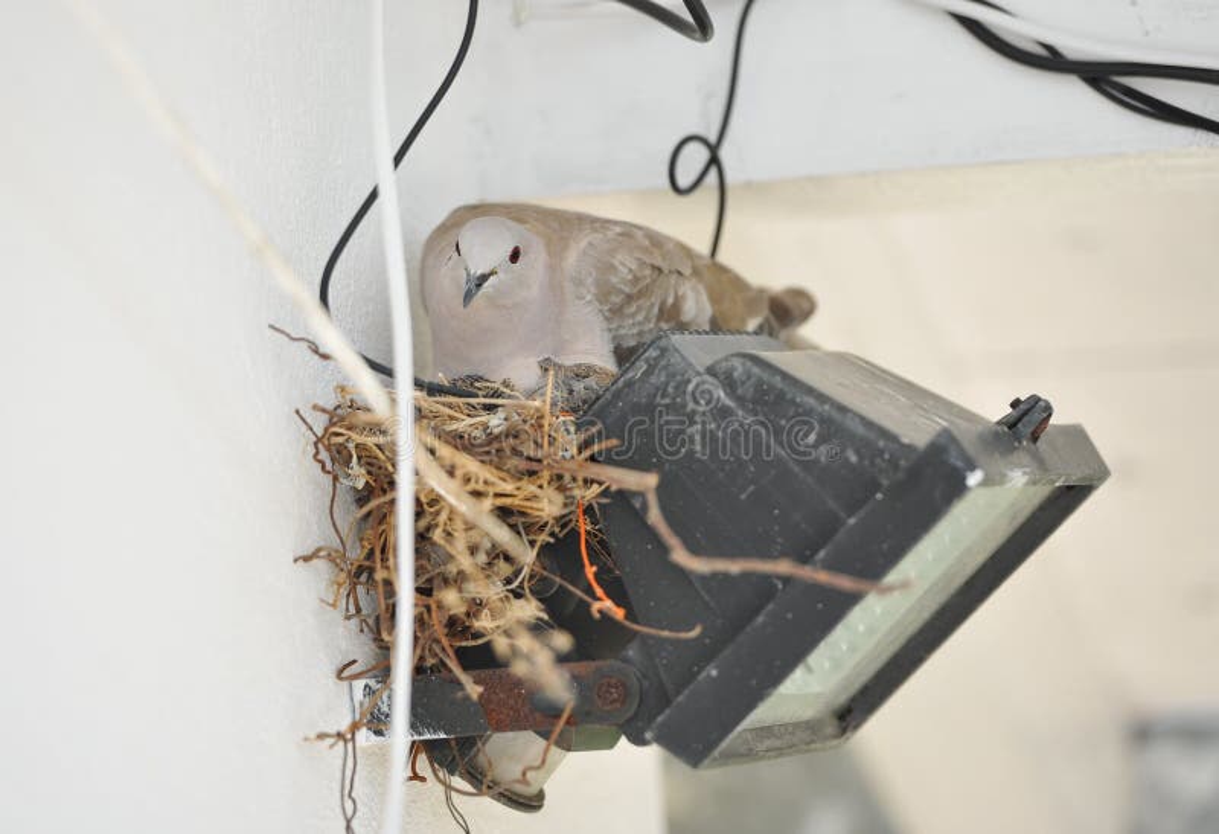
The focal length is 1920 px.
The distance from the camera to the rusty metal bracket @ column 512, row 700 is 87.4 cm.
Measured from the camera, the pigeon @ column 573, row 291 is 110.3 cm away.
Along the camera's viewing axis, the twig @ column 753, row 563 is 77.2 cm out.
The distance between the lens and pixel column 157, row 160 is 76.7 cm.
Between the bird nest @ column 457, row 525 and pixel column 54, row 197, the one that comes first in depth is pixel column 54, row 197.
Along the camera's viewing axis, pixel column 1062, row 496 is 87.4 cm out.
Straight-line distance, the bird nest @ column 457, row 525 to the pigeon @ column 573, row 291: 26.8 cm.
